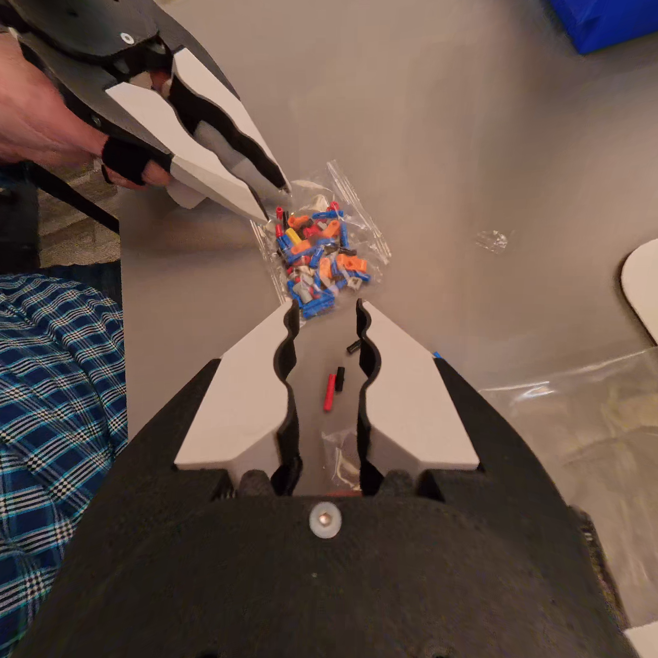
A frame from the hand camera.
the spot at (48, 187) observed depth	49.7 cm.
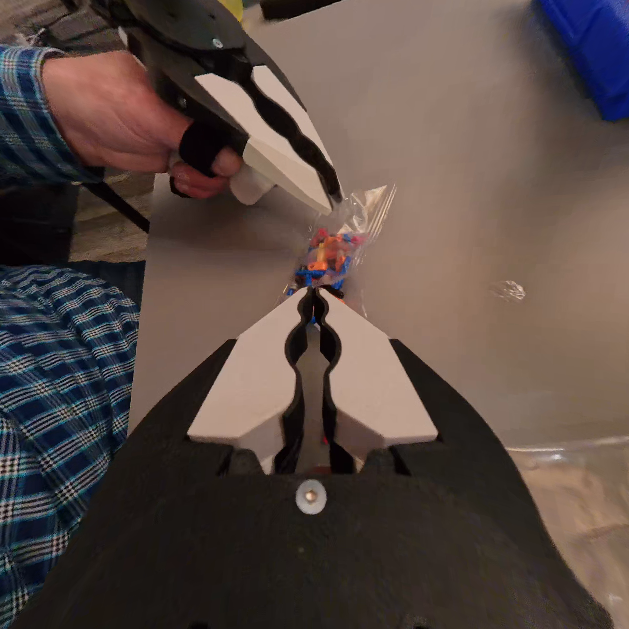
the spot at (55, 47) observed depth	210.6 cm.
